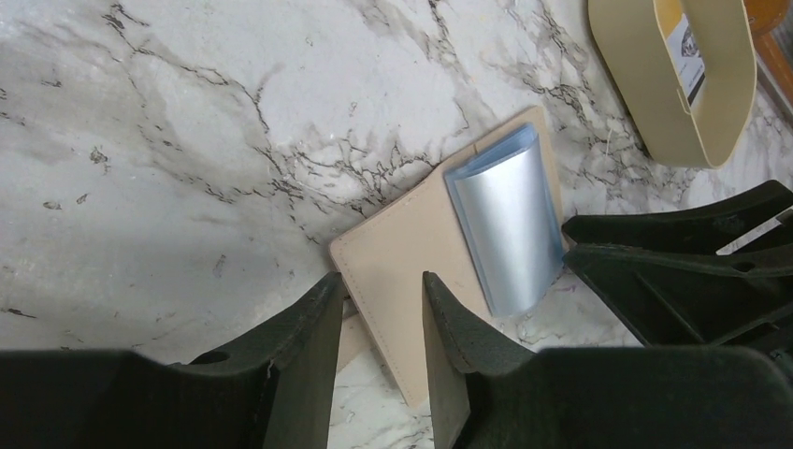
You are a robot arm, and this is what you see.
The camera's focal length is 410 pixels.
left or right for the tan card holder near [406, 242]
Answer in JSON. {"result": "right"}
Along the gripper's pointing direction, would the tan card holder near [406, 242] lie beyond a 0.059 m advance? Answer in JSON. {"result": false}
